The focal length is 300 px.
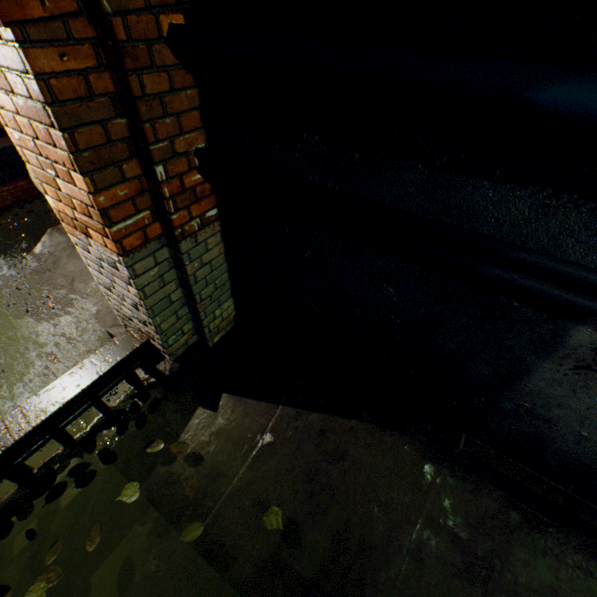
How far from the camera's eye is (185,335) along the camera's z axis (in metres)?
2.51

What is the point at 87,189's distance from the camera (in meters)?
1.46

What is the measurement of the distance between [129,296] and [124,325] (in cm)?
75

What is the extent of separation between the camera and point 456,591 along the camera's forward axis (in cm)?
185

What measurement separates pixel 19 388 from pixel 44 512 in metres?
1.29

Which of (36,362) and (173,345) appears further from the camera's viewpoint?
(36,362)

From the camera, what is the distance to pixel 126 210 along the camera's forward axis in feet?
5.38

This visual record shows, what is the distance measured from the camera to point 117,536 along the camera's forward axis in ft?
7.05

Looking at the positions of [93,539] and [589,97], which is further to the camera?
[93,539]

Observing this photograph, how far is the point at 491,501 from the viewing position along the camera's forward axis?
1.97 meters

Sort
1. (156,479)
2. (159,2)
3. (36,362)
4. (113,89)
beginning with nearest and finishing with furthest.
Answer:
(159,2), (113,89), (156,479), (36,362)

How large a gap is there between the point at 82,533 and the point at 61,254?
314 centimetres

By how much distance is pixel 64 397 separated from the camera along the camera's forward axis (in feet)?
6.88

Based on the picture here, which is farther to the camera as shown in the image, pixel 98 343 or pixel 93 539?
pixel 98 343

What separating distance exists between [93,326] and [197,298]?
181 cm

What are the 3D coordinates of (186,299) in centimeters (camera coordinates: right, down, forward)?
(-87, 1, 231)

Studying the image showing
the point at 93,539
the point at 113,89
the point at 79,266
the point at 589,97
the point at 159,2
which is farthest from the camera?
the point at 79,266

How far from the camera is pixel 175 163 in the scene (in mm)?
1600

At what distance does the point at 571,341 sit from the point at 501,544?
1.51 m

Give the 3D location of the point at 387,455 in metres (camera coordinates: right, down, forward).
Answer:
(0.66, 1.16, 2.20)

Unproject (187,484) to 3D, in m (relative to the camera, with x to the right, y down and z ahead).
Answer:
(-0.84, 1.42, 2.27)

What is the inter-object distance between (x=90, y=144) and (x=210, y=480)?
232 cm

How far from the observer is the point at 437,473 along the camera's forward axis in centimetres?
209
